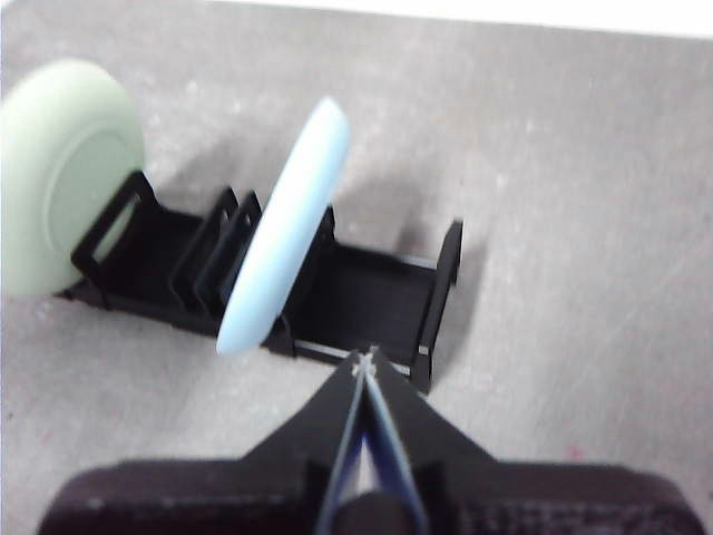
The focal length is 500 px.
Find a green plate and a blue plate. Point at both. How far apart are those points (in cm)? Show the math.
Green plate: at (66, 169), depth ≈ 37.7 cm
Blue plate: at (284, 229), depth ≈ 28.2 cm
Difference in the image plane ≈ 18.5 cm
Depth difference = 37.7 − 28.2 = 9.5 cm
Total distance = √(difference in the image plane² + depth difference²) = √(18.5² + 9.5²) = 20.8 cm
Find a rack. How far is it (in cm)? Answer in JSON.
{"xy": [368, 292], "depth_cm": 45.0}
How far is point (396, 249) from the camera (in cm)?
48.0
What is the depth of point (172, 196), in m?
0.548
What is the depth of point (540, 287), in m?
0.441
